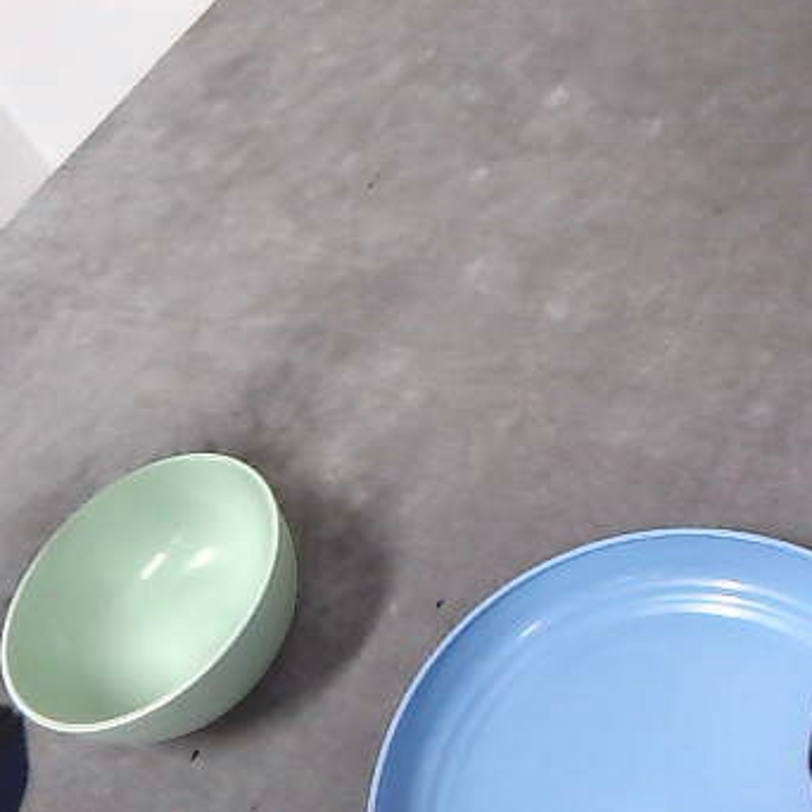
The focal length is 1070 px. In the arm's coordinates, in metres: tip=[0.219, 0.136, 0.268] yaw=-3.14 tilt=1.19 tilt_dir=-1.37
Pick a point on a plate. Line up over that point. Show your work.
Plate: at (684, 796)
Spot straight below the gripper: below the image
Gap right in the image ≈ -0.015 m
Gap up in the image ≈ 0.108 m
Image right, in the arm's axes = (cos(yaw), sin(yaw)) = (cos(-3.14), sin(-3.14)) = (-1.000, -0.002)
Image up, in the arm's axes = (-sin(yaw), cos(yaw)) = (0.002, -1.000)
Move = gap right × image right + gap up × image up = -0.015 × (-1.000, -0.002) + 0.108 × (0.002, -1.000) = (0.015, -0.108) m
Goal = tip + move = (0.219, 0.136) + (0.015, -0.108) = (0.234, 0.028) m
Distance to move = √(0.015² + (-0.108)²) = 0.109 m
Already lined up (within 0.02 m)? 0.109 ≥ 0.02, so no
